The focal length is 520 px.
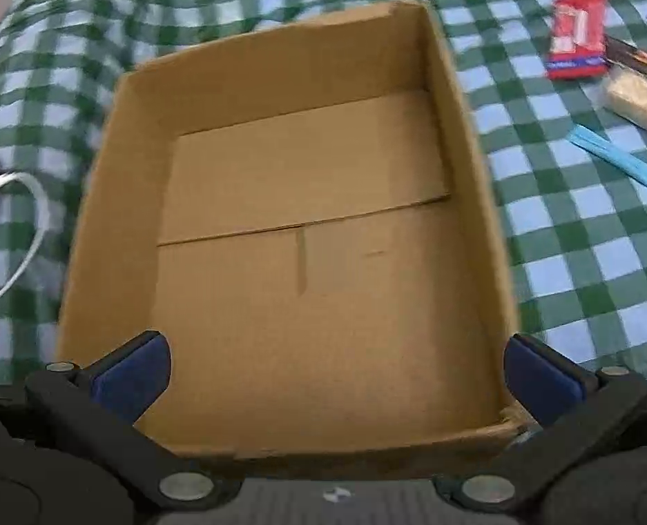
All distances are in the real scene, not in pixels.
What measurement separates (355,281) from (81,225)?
0.677 feet

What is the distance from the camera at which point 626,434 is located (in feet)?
0.265

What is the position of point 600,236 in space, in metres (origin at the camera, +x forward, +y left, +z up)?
(0.365, -0.219, 0.017)

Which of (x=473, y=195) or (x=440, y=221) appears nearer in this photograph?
(x=473, y=195)

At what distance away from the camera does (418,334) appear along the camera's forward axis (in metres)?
0.350

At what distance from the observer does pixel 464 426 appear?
31.2cm

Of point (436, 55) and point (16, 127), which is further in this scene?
point (16, 127)

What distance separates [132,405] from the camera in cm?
11.5

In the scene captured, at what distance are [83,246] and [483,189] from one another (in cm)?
27.2

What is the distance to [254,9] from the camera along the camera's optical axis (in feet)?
2.017

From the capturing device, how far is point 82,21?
1.657 feet

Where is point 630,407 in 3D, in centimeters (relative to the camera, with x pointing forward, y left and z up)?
(7.8, -5.5, -2.8)

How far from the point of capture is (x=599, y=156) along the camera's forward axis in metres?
0.398

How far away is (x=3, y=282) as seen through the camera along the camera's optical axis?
340mm

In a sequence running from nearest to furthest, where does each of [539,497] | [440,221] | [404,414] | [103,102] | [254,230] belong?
1. [539,497]
2. [404,414]
3. [440,221]
4. [254,230]
5. [103,102]

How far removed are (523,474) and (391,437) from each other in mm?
272

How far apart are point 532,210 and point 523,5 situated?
28.1 cm

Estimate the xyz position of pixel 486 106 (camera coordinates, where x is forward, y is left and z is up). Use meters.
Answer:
(0.459, -0.156, 0.148)

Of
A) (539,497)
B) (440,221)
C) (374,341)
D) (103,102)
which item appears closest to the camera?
(539,497)

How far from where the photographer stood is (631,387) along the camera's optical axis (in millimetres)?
86

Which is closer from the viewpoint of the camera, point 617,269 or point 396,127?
point 617,269

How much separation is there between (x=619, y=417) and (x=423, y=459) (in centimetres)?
18.3

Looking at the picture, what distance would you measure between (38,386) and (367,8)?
39.0 cm
